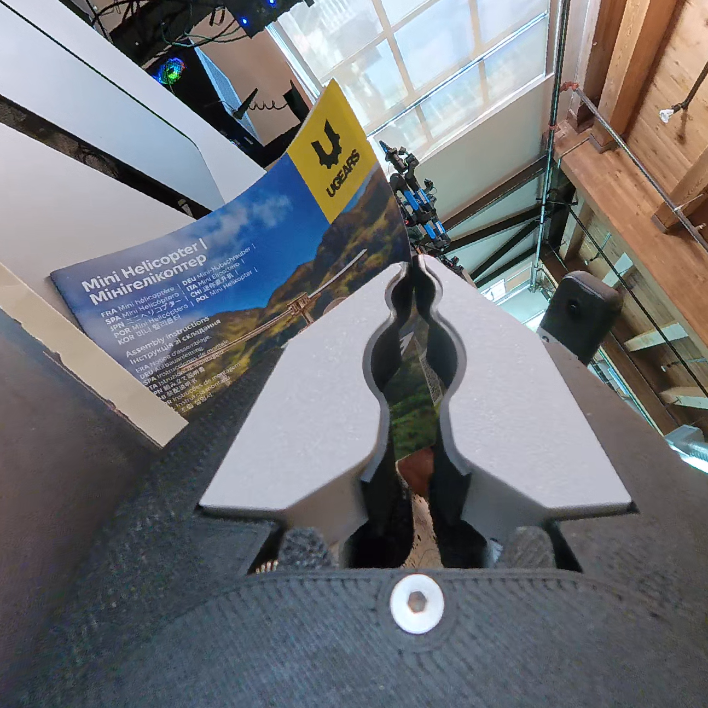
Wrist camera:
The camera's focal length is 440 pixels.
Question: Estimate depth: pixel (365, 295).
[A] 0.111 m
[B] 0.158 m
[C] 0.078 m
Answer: [A] 0.111 m

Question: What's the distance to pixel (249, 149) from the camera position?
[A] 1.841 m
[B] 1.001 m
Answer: [A] 1.841 m

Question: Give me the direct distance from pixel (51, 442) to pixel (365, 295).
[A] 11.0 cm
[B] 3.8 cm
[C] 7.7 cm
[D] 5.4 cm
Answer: [C] 7.7 cm

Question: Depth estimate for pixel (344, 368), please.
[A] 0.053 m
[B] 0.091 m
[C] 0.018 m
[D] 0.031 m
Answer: [B] 0.091 m

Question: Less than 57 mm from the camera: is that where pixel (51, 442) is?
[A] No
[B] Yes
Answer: [A] No

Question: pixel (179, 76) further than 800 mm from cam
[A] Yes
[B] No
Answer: [A] Yes

